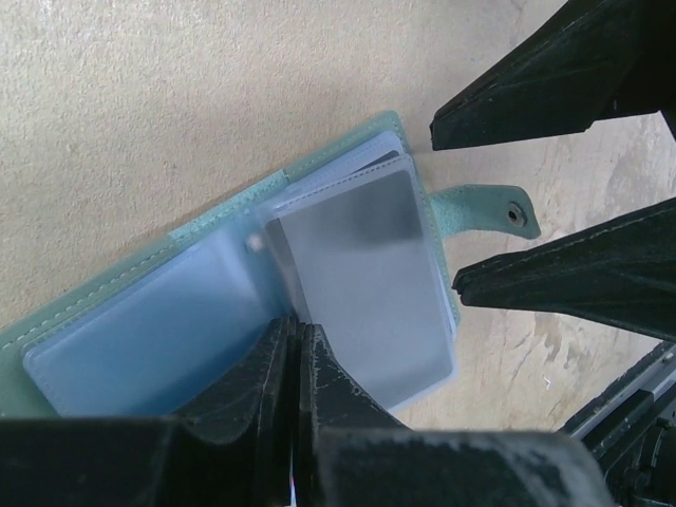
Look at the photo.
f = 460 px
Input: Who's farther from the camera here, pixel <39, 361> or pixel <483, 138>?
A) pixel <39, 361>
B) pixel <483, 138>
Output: B
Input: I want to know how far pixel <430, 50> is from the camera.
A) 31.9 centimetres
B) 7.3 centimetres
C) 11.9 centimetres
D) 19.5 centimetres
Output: D
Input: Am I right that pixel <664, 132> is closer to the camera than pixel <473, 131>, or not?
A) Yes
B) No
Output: B
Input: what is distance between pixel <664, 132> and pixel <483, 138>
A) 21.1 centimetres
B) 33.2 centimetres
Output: B
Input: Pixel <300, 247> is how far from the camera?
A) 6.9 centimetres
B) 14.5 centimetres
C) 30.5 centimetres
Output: B
